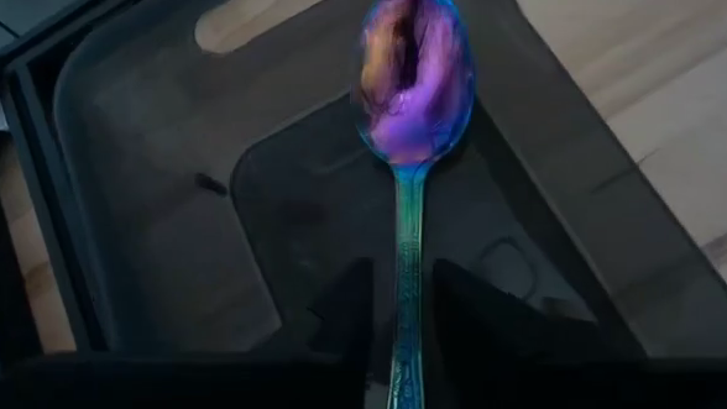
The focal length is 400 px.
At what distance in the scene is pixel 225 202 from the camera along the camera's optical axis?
18.9 centimetres

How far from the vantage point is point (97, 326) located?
17.0 centimetres

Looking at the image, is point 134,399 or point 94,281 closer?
point 134,399

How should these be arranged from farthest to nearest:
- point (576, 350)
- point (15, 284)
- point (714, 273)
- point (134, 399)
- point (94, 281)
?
1. point (15, 284)
2. point (94, 281)
3. point (714, 273)
4. point (576, 350)
5. point (134, 399)

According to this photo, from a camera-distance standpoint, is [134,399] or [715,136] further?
[715,136]

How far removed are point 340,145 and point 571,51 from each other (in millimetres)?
113

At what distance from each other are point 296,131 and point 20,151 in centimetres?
13.5

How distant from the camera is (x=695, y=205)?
0.153 m

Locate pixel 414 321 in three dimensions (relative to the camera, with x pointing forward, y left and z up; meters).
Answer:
(0.146, -0.019, -0.043)

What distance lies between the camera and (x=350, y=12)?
0.204m

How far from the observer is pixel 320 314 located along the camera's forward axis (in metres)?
0.072

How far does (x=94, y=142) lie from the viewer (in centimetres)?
21.1

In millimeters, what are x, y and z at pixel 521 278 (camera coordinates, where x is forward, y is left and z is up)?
(158, -63, -30)

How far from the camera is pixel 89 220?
0.189 meters

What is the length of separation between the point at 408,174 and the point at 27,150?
0.186 meters

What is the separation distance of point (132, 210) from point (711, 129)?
10.26 inches

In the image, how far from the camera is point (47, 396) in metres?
0.034

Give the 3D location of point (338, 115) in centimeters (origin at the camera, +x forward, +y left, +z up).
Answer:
(19.0, 1.2, 4.2)

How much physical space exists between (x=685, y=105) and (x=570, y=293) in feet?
0.306

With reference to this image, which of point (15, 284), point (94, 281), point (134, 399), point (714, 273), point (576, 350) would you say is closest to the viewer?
point (134, 399)

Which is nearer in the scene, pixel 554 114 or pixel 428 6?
pixel 428 6

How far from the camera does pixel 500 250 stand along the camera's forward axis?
0.533 ft

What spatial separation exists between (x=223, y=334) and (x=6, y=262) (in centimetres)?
12.1
